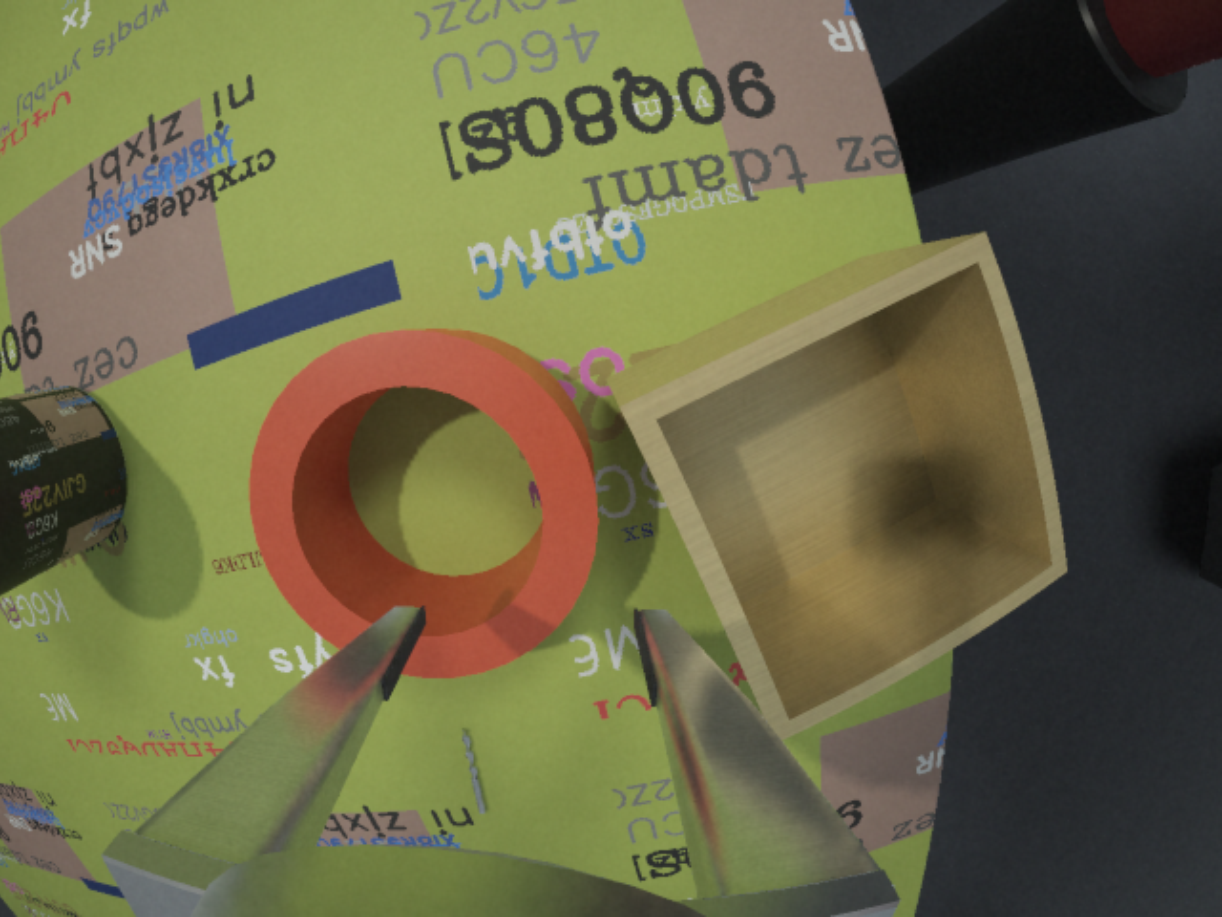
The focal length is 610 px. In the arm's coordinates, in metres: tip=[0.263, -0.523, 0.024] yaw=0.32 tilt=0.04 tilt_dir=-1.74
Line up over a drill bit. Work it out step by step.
Drill bit: at (474, 772)
Spot straight below the gripper: (536, 572)
Error right in the picture ≈ -0.034 m
Error up in the picture ≈ -0.118 m
Picture right, in the arm's axes = (cos(yaw), sin(yaw)) = (cos(0.32), sin(0.32)) = (0.949, 0.315)
Picture up, in the arm's axes = (-sin(yaw), cos(yaw)) = (-0.315, 0.949)
Move = error right × picture right + error up × picture up = -0.034 × (0.949, 0.315) + (-0.118) × (-0.315, 0.949) = (0.005, -0.123) m
New position = tip + move = (0.263, -0.523) + (0.005, -0.123) = (0.268, -0.646) m
Length of the move = √(0.005² + (-0.123)²) = 0.123 m
Lined up before moving (within 0.02 m)? 0.123 ≥ 0.02, so no
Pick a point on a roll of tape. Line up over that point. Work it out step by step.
Roll of tape: at (346, 554)
Spot straight below the gripper: (536, 572)
Error right in the picture ≈ -0.068 m
Error up in the picture ≈ -0.005 m (as if seen from straight overhead; perspective puts the point's pixel above the landing spot)
Picture right, in the arm's axes = (cos(yaw), sin(yaw)) = (cos(0.32), sin(0.32)) = (0.949, 0.315)
Picture up, in the arm's axes = (-sin(yaw), cos(yaw)) = (-0.315, 0.949)
Move = error right × picture right + error up × picture up = -0.068 × (0.949, 0.315) + (-0.005) × (-0.315, 0.949) = (-0.063, -0.026) m
New position = tip + move = (0.263, -0.523) + (-0.063, -0.026) = (0.200, -0.549) m
Length of the move = √((-0.063)² + (-0.026)²) = 0.068 m
Lined up before moving (within 0.02 m)? 0.068 ≥ 0.02, so no
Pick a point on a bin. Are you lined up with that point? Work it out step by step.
Bin: at (856, 472)
Spot straight below the gripper: (536, 572)
Error right in the picture ≈ 0.114 m
Error up in the picture ≈ 0.018 m
Picture right, in the arm's axes = (cos(yaw), sin(yaw)) = (cos(0.32), sin(0.32)) = (0.949, 0.315)
Picture up, in the arm's axes = (-sin(yaw), cos(yaw)) = (-0.315, 0.949)
Move = error right × picture right + error up × picture up = 0.114 × (0.949, 0.315) + 0.018 × (-0.315, 0.949) = (0.103, 0.053) m
New position = tip + move = (0.263, -0.523) + (0.103, 0.053) = (0.366, -0.470) m
Length of the move = √(0.103² + 0.053²) = 0.116 m
Lined up (within 0.02 m)? 0.116 ≥ 0.02, so no
